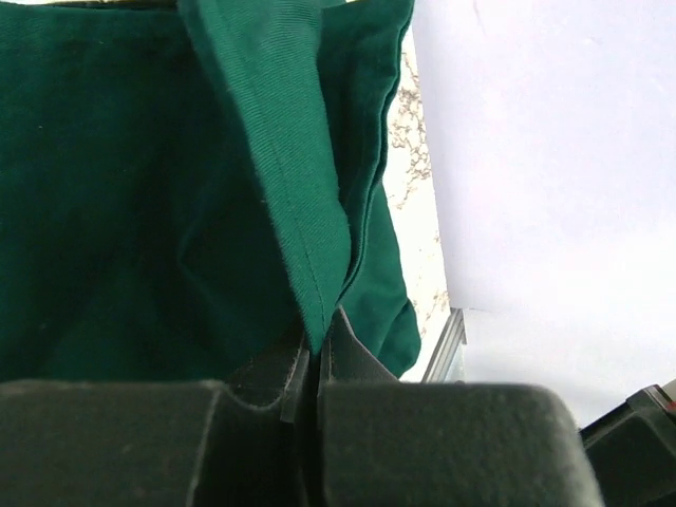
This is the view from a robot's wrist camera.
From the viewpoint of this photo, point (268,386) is 3.0in away.
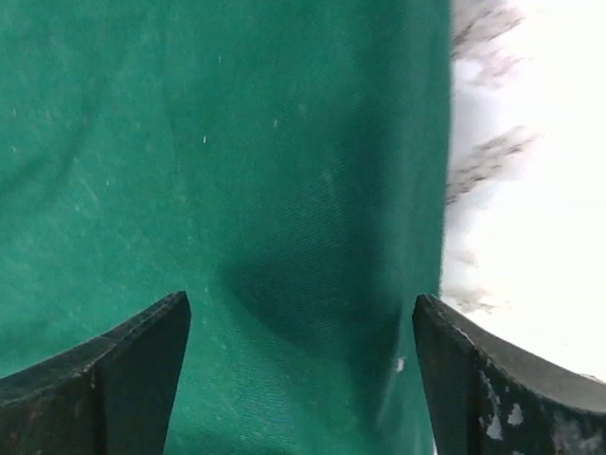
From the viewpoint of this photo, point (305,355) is 6.1in away.
